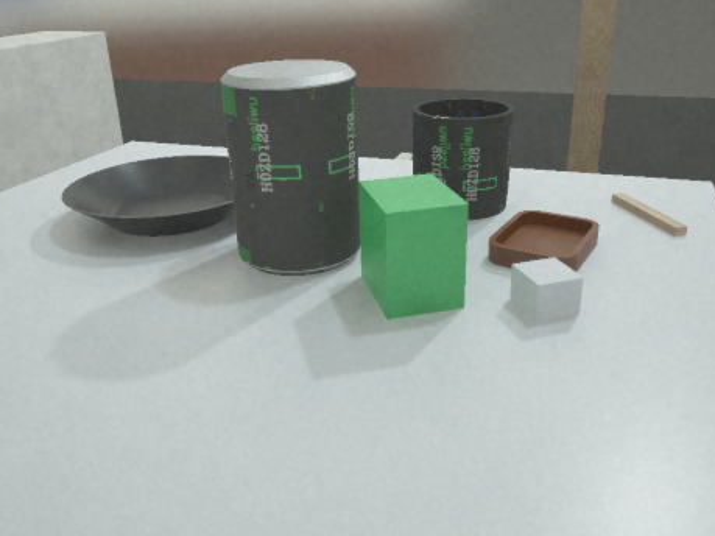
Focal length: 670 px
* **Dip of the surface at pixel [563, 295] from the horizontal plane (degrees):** 90°
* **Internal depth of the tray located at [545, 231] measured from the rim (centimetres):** 0.8 cm
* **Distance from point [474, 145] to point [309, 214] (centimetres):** 13.0 cm
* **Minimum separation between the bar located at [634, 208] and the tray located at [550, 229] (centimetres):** 4.8 cm
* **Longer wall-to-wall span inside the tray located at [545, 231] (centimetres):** 6.0 cm
